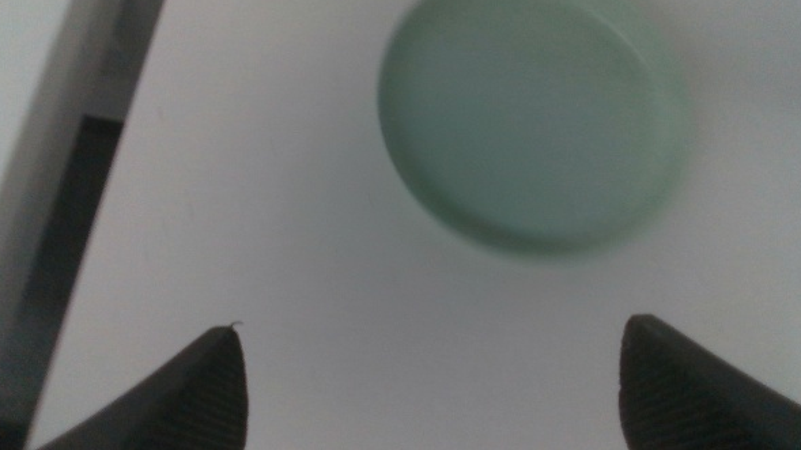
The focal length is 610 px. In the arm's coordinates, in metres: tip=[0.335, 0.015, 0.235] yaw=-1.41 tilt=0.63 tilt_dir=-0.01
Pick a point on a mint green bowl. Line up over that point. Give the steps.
Mint green bowl: at (536, 121)
Where the gripper would land: (376, 370)
Error right in the image ≈ 0.100 m
Error up in the image ≈ 0.147 m
Image right, in the arm's axes = (cos(yaw), sin(yaw)) = (cos(-1.41), sin(-1.41)) = (0.160, -0.987)
Image up, in the arm's axes = (-sin(yaw), cos(yaw)) = (0.987, 0.160)
Move = error right × image right + error up × image up = 0.100 × (0.160, -0.987) + 0.147 × (0.987, 0.160) = (0.161, -0.075) m
Target = tip + move = (0.335, 0.015) + (0.161, -0.075) = (0.496, -0.060) m
Length of the move = √(0.161² + (-0.075)²) = 0.178 m
Already lined up (within 0.02 m)? 0.178 ≥ 0.02, so no
